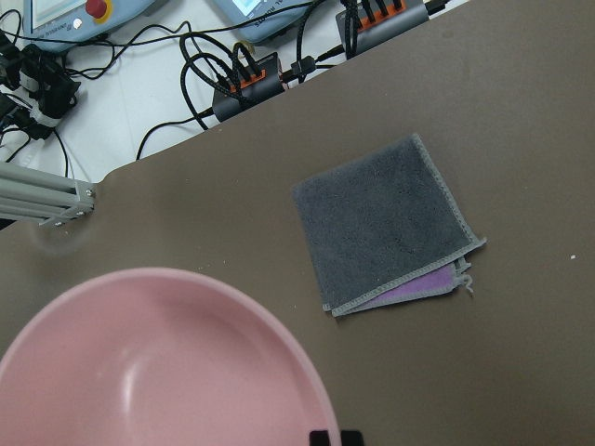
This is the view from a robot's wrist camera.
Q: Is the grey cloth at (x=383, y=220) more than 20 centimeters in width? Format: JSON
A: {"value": false}
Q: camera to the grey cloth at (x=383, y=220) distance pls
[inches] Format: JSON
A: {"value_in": 14.0}
